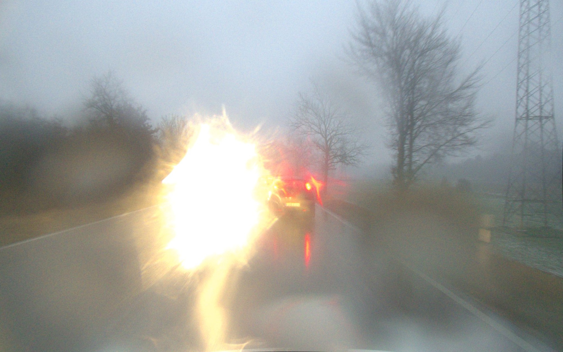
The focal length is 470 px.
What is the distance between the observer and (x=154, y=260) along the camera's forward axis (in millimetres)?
8244

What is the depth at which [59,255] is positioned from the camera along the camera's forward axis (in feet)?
28.9

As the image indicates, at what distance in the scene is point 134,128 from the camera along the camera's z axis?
39.5 metres

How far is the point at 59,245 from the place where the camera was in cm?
987

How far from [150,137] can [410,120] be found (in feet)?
73.5

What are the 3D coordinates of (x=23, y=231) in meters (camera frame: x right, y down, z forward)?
(-6.61, 1.39, 11.89)

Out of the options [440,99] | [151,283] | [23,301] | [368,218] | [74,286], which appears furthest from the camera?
[440,99]

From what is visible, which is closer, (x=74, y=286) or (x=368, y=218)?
(x=74, y=286)

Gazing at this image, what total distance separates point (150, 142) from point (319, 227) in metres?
27.5

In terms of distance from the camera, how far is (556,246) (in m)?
33.1

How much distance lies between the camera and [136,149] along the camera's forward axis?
3690cm

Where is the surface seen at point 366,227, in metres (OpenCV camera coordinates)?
(2.42, 1.57, 14.30)

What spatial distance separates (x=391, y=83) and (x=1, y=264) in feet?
57.6

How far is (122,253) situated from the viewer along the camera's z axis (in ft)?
29.7

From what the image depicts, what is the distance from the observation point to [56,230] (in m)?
12.1

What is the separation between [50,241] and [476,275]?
8.95m

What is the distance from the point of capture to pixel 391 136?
86.5 ft

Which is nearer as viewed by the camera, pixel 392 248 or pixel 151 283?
pixel 151 283

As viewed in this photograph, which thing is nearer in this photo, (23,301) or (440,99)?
(23,301)

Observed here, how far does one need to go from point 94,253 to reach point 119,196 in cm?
1967

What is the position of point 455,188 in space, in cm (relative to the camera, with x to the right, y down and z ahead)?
(277, 24, 772)

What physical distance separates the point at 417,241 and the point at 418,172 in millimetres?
14405

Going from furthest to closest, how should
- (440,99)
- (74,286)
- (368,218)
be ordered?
(440,99) > (368,218) > (74,286)
